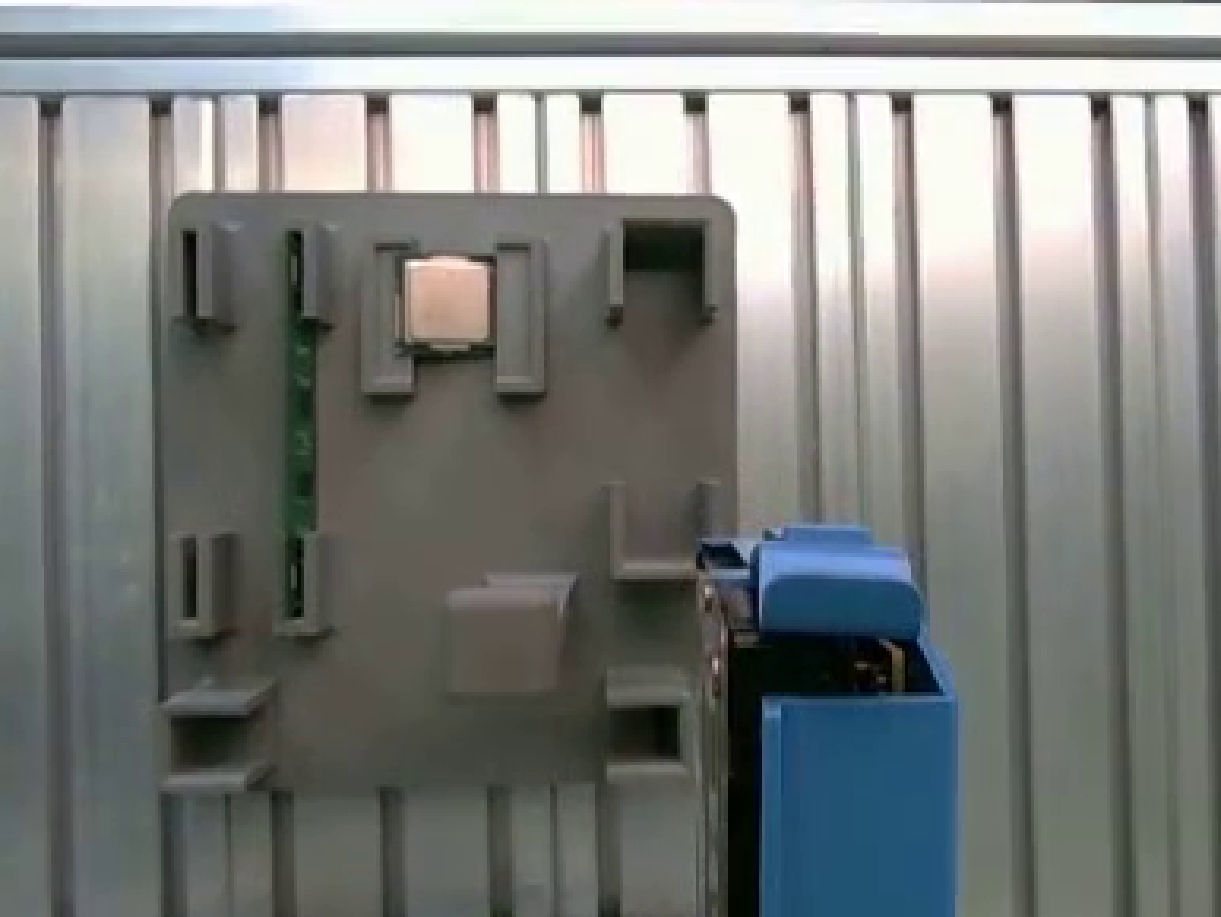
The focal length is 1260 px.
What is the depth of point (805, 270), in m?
0.479
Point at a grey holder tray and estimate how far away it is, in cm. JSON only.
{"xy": [450, 409], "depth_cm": 45.6}
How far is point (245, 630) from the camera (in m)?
0.448
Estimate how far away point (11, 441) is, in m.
0.449
